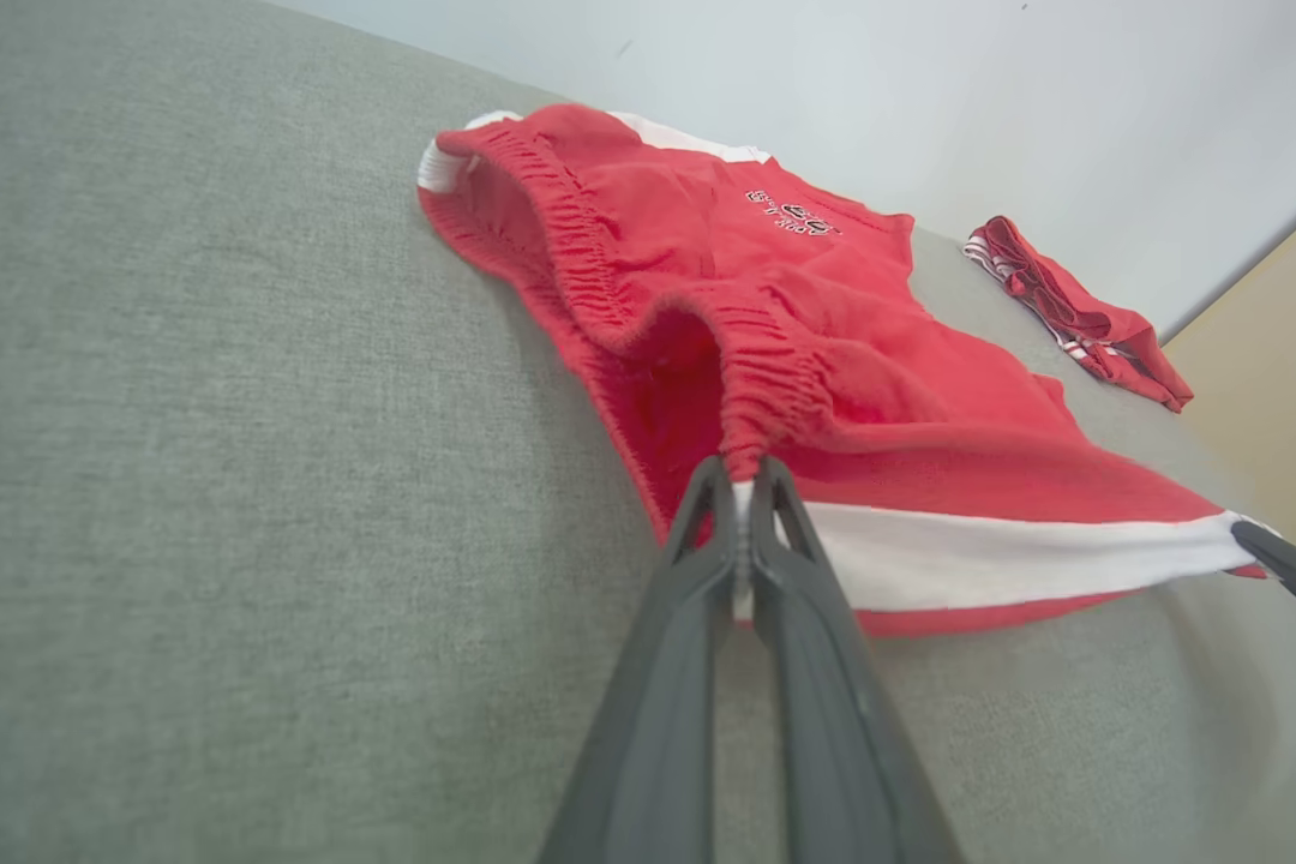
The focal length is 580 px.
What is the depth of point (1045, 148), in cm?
75.5
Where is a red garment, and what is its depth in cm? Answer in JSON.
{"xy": [1078, 317], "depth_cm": 44.8}
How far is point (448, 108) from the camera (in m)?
0.257
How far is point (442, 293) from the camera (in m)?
0.179
